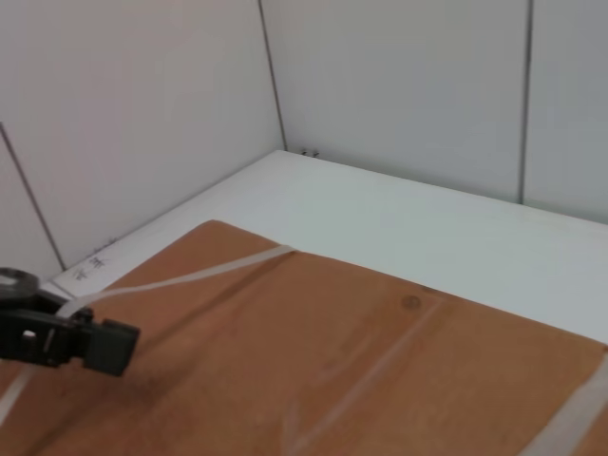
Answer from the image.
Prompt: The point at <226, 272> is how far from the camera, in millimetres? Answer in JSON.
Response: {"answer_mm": 743}

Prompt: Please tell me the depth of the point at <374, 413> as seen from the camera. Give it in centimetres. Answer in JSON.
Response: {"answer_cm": 51.2}

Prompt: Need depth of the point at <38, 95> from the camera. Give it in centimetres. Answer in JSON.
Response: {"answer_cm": 73.5}

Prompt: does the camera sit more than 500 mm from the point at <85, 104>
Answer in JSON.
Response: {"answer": true}

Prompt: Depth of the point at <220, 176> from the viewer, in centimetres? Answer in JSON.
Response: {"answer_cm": 98.8}

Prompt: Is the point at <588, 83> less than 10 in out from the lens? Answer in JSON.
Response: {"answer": false}

